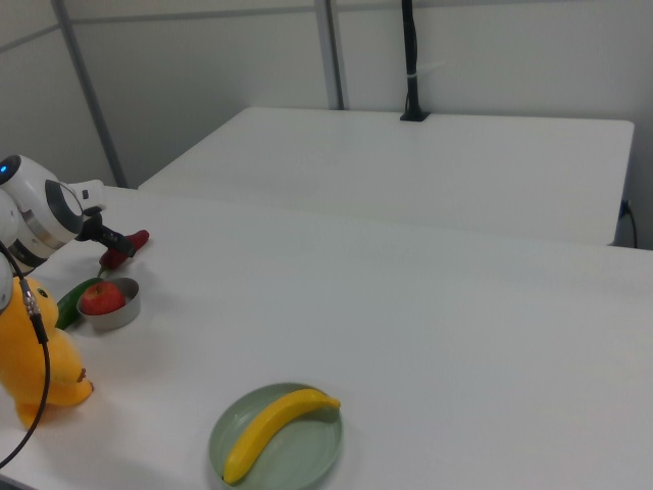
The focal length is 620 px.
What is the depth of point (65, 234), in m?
1.08
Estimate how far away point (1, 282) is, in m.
0.71
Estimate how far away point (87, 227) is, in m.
1.24
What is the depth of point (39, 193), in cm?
107.3
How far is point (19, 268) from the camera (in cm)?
108.2
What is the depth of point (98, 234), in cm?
127.0
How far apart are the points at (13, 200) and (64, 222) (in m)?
0.19
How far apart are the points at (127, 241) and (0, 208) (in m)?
0.47
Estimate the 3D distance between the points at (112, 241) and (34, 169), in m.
0.23
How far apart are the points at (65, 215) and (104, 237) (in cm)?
21.1
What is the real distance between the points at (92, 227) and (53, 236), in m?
0.18
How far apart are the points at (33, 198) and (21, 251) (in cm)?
9.3
